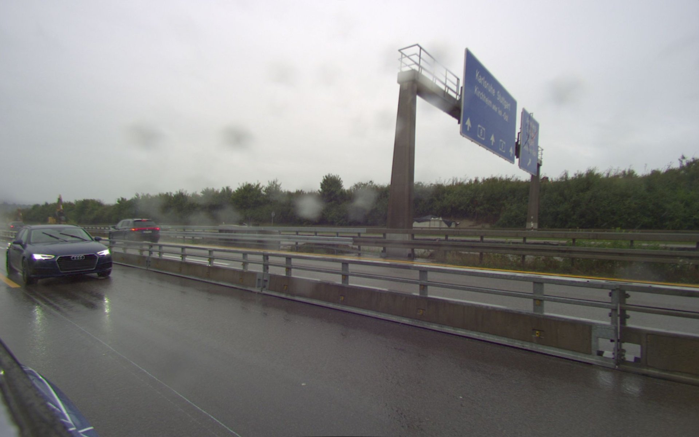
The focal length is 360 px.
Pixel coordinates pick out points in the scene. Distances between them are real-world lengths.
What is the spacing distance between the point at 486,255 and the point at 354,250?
6.64 m

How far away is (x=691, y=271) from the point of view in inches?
358

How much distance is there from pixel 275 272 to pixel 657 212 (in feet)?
104

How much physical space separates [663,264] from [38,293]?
49.8 ft

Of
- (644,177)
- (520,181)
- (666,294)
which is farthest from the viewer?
(520,181)

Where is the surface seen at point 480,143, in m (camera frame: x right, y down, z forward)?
(7.52, -3.96, 20.00)

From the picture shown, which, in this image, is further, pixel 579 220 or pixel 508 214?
pixel 508 214

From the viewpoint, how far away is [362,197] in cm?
4831

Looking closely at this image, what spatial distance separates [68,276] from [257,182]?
5740 cm

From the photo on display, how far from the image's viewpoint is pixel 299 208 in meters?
54.8

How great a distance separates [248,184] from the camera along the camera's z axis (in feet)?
216

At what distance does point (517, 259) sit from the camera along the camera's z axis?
1161cm

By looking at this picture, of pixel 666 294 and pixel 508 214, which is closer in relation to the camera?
pixel 666 294

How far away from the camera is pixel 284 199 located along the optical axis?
59.4m

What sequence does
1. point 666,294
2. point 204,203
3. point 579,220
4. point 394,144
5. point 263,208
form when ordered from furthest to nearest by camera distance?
point 204,203 > point 263,208 > point 579,220 > point 394,144 > point 666,294

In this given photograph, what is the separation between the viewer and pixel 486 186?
127 feet

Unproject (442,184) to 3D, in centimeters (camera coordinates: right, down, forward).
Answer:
(1262, -409, 4677)

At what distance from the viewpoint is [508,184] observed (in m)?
36.9

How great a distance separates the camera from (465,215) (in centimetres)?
4064

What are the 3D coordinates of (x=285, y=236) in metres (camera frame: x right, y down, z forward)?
(-2.90, 0.93, 18.12)

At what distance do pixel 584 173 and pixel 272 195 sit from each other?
143ft

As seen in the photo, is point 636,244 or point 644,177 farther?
point 644,177

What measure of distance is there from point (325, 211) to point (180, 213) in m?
42.6
